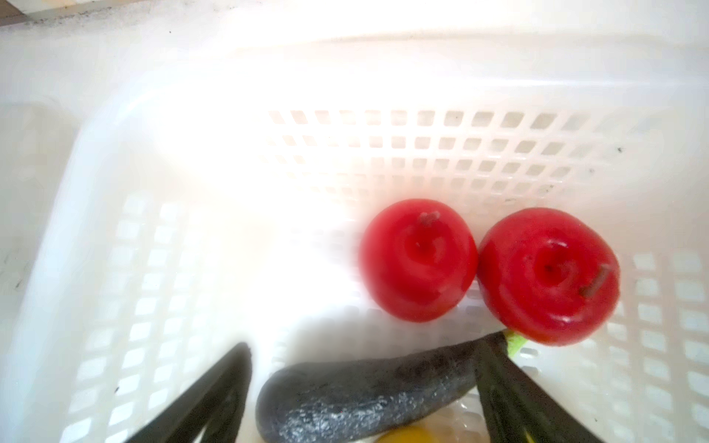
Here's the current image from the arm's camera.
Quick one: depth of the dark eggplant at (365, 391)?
roughly 12.9 centimetres
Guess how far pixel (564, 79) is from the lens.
roughly 7.9 centimetres
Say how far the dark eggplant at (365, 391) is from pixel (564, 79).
roughly 15.0 centimetres
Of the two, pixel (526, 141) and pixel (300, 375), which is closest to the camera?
pixel (526, 141)
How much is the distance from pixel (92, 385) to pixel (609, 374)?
roughly 22.9 centimetres
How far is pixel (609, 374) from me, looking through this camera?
roughly 12.2 centimetres
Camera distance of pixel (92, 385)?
roughly 9.8 centimetres
